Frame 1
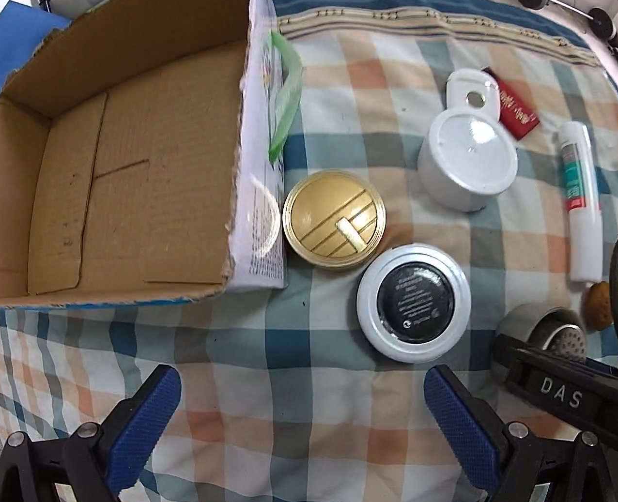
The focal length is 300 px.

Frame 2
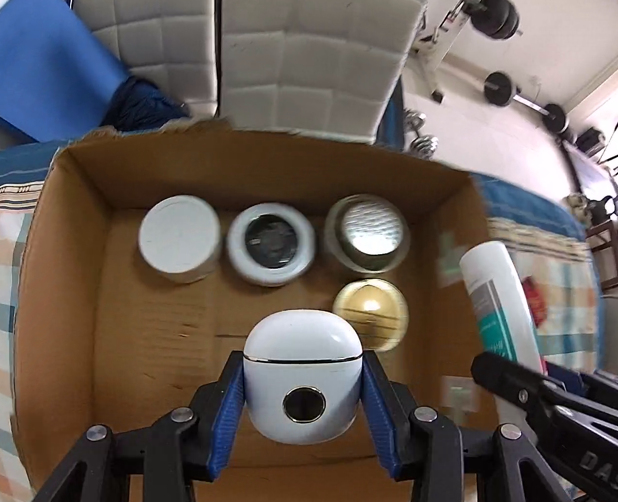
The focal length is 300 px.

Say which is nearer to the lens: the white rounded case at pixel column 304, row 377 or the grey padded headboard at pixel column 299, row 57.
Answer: white rounded case
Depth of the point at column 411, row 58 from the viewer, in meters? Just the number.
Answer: 1.691
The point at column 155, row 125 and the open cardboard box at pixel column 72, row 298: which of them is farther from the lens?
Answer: point at column 155, row 125
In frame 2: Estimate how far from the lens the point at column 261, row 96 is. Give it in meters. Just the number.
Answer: 0.614
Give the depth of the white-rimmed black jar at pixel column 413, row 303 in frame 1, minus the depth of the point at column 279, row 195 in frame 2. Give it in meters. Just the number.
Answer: -0.086
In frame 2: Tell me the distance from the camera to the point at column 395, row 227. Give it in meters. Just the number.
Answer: 0.237
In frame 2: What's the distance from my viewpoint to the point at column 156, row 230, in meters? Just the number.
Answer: 0.212
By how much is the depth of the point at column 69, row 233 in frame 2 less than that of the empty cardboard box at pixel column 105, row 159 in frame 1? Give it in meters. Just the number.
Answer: 0.038
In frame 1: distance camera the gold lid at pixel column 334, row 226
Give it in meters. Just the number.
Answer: 0.176
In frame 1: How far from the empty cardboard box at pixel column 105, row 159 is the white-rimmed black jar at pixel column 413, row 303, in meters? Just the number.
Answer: 0.277
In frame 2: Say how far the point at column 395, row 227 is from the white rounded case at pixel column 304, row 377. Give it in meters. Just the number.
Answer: 0.170
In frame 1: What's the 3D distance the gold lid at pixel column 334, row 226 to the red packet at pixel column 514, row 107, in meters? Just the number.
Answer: 0.182
